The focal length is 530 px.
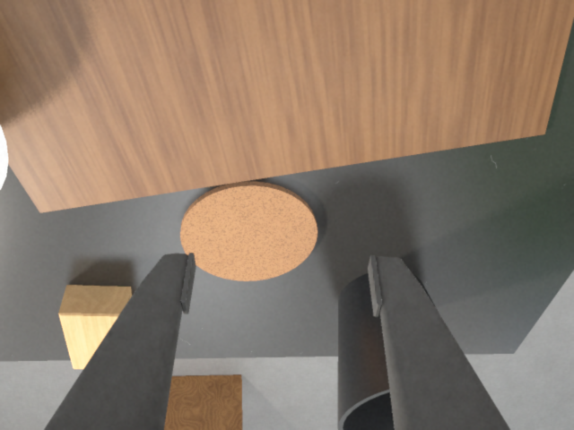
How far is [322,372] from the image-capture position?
219.1 centimetres

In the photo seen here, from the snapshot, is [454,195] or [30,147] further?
[454,195]

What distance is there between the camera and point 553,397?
2.515 m

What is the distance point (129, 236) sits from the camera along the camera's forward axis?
326 millimetres

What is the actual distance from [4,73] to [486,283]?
33.2 cm

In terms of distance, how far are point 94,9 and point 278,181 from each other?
13.0 cm

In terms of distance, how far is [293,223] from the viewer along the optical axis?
0.324m

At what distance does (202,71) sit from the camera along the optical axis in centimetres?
25.1

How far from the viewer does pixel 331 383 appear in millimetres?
2265

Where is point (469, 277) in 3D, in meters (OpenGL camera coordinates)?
(0.131, -0.045, -0.381)

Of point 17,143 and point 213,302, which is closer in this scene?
point 17,143

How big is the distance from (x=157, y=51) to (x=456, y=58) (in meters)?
0.143

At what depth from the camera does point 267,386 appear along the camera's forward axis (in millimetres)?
2240

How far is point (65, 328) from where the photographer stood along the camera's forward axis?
0.345 m

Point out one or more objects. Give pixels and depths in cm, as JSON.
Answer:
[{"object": "block", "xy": [90, 317], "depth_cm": 33.9}, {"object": "coaster", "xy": [248, 231], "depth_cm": 32.6}]

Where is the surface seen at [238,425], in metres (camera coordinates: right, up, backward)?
(-0.185, -0.795, -1.998)

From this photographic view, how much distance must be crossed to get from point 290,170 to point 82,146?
0.111 m
